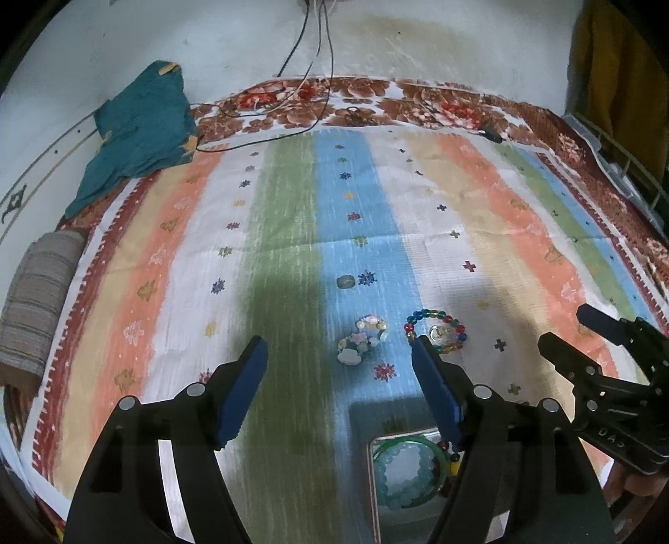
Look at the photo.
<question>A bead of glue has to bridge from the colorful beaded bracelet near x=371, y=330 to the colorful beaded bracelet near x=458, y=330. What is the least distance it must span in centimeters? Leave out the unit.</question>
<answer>2.1</answer>
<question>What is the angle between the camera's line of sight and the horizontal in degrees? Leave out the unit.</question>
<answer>53</answer>
